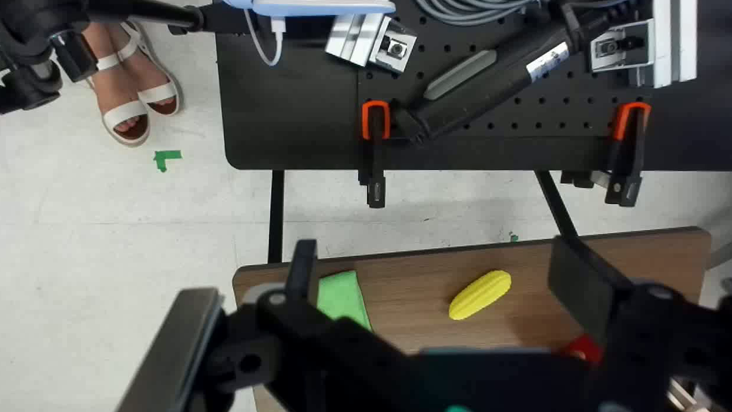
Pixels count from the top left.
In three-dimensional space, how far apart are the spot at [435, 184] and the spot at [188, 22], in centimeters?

The vector from the spot at [435, 184] to the spot at [188, 22] has a length of 104.6 centimeters.

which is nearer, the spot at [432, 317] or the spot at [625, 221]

Of the spot at [432, 317] and the spot at [625, 221], the camera is closer to the spot at [432, 317].

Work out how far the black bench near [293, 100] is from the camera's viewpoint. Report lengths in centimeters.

The black bench near [293, 100] lies at roughly 48.4 centimeters from the camera.

